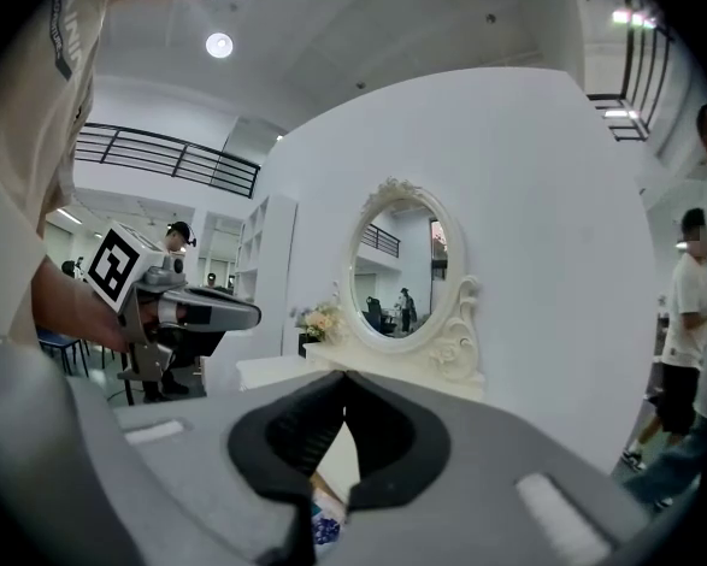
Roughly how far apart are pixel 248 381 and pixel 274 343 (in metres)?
0.827

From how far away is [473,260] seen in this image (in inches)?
20.85

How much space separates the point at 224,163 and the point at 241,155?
1.775 ft

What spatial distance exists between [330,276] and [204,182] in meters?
3.540

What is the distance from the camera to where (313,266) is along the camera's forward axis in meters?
1.158

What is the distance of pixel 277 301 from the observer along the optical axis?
1386mm

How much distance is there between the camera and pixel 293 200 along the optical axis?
1.476 meters

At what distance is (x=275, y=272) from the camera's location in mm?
1377

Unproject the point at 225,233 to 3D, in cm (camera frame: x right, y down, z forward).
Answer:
(-285.9, -112.2, 346.0)

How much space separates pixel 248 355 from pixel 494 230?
5.275 ft

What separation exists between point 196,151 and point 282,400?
4.651 metres

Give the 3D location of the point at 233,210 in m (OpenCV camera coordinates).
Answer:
(-2.205, -1.342, 2.806)

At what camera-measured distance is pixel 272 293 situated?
1359 millimetres

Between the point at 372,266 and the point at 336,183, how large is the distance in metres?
0.665

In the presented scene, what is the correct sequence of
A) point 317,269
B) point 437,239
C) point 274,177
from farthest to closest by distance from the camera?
1. point 274,177
2. point 317,269
3. point 437,239

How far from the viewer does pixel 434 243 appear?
0.640m

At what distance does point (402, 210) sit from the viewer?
752mm

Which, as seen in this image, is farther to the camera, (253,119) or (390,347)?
(253,119)

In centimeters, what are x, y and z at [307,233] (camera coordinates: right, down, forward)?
(-33.6, -37.0, 128.3)

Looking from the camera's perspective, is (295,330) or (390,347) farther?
(295,330)

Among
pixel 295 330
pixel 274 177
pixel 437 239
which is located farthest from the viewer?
pixel 274 177

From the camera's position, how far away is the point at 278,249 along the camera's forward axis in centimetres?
140.0

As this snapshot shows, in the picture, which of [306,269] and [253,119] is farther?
[253,119]
